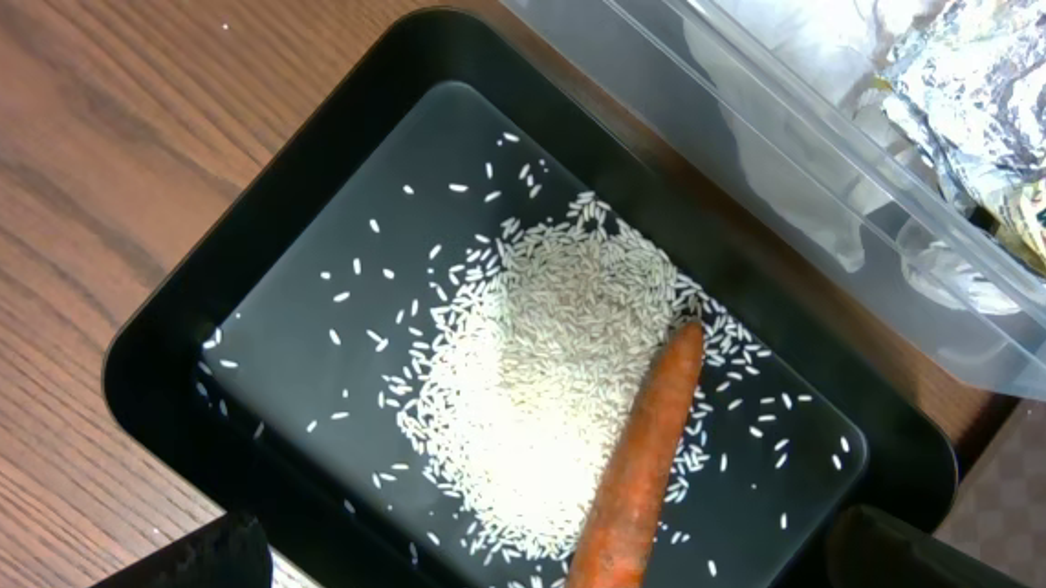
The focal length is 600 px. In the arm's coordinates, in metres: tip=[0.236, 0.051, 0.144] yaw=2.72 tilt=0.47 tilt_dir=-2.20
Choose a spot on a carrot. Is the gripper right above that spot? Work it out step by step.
Carrot: pixel (607, 570)
Going straight down, the gripper lands at: (504, 415)
Error right in the picture ≈ 0.038 m
Error up in the picture ≈ -0.054 m
Picture right, in the arm's axes = (cos(yaw), sin(yaw)) = (cos(2.72), sin(2.72)) = (-0.912, 0.409)
Picture up, in the arm's axes = (-sin(yaw), cos(yaw)) = (-0.409, -0.912)
Move = error right × picture right + error up × picture up = 0.038 × (-0.912, 0.409) + (-0.054) × (-0.409, -0.912) = (-0.013, 0.065) m
New position = tip + move = (0.236, 0.051) + (-0.013, 0.065) = (0.223, 0.116) m
Length of the move = √((-0.013)² + 0.065²) = 0.066 m
Lined up (within 0.02 m)? 0.066 ≥ 0.02, so no
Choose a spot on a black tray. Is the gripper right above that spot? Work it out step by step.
Black tray: pixel (440, 65)
Going straight down, the gripper lands at: (504, 415)
Error right in the picture ≈ -0.026 m
Error up in the picture ≈ 0.139 m
Picture right, in the arm's axes = (cos(yaw), sin(yaw)) = (cos(2.72), sin(2.72)) = (-0.912, 0.409)
Picture up, in the arm's axes = (-sin(yaw), cos(yaw)) = (-0.409, -0.912)
Move = error right × picture right + error up × picture up = -0.026 × (-0.912, 0.409) + 0.139 × (-0.409, -0.912) = (-0.033, -0.137) m
New position = tip + move = (0.236, 0.051) + (-0.033, -0.137) = (0.203, -0.086) m
Length of the move = √((-0.033)² + (-0.137)²) = 0.141 m
Lined up (within 0.02 m)? 0.141 ≥ 0.02, so no
